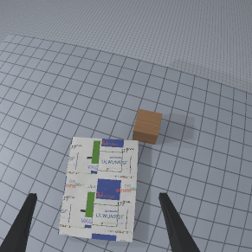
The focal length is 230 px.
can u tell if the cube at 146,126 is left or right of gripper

right

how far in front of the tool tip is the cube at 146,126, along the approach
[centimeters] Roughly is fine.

25 centimeters

